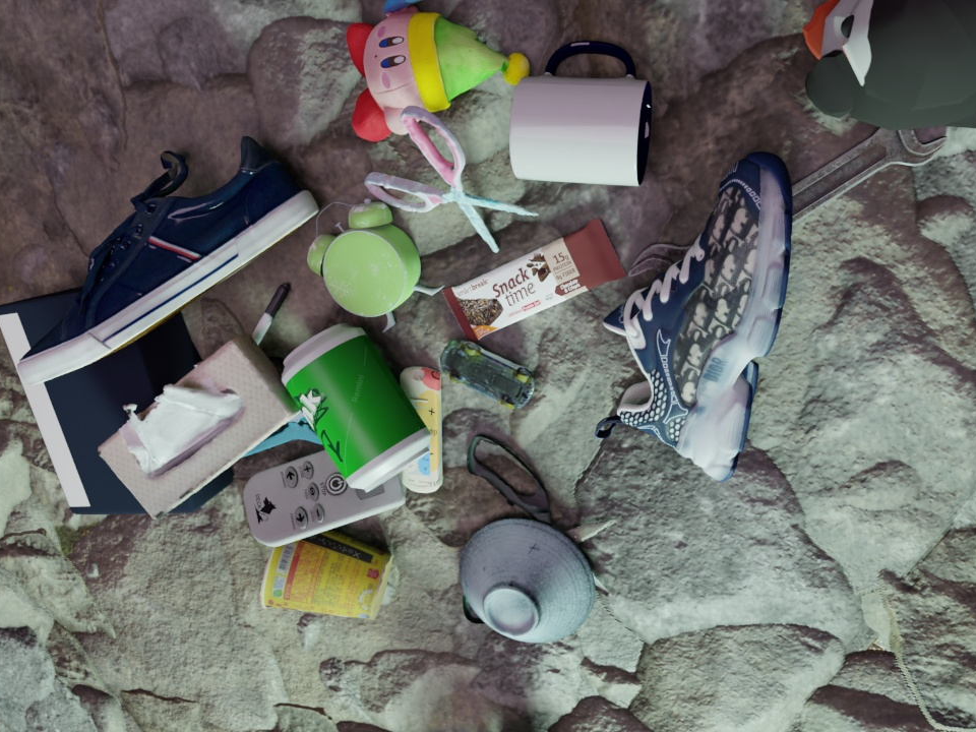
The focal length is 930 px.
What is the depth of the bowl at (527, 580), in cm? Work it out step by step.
Edge pixels: (459, 580), (594, 580)
Real size parallel to the image plane ~ 12.8 cm
Apparent size = 594 - 459 = 135 px
Depth = focal length * real size / apparent size = 930 * 12.8 / 135 = 88.2 cm
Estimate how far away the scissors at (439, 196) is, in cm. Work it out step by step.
Edge pixels: (412, 105), (526, 216)
Real size parallel to the image plane ~ 13.0 cm
Apparent size = sqrt((526 - 412)**2 + (216 - 105)**2) = 159 px
Depth = focal length * real size / apparent size = 930 * 13.0 / 159 = 76.0 cm
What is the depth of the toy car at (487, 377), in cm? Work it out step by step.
Edge pixels: (442, 350), (532, 395)
Real size parallel to the image plane ~ 9.1 cm
Apparent size = sqrt((532 - 442)**2 + (395 - 350)**2) = 101 px
Depth = focal length * real size / apparent size = 930 * 9.1 / 101 = 83.8 cm
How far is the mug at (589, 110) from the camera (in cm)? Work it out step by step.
Edge pixels: (580, 41), (580, 184)
Real size parallel to the image plane ~ 11.1 cm
Apparent size = 184 - 41 = 143 px
Depth = focal length * real size / apparent size = 930 * 11.1 / 143 = 72.2 cm
